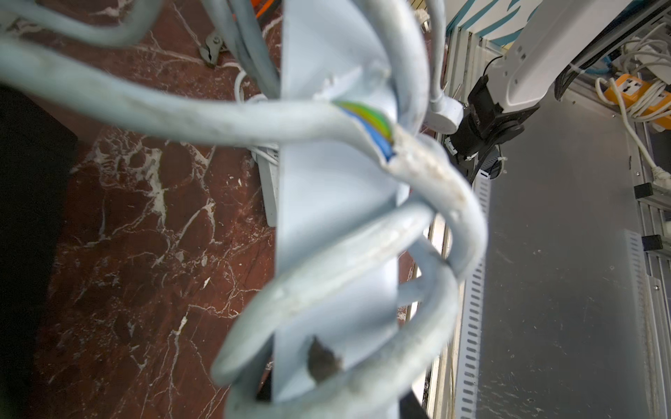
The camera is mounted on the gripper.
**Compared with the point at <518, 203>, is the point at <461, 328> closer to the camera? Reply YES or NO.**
YES

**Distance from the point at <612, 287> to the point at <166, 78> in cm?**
90.6cm

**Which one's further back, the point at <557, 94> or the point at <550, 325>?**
The point at <557, 94>

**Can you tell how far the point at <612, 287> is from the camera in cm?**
46.8cm

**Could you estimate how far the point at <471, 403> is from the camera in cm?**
35.5cm

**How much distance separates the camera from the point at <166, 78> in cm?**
38.6cm

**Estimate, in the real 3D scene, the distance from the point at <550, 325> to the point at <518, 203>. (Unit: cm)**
21.4cm

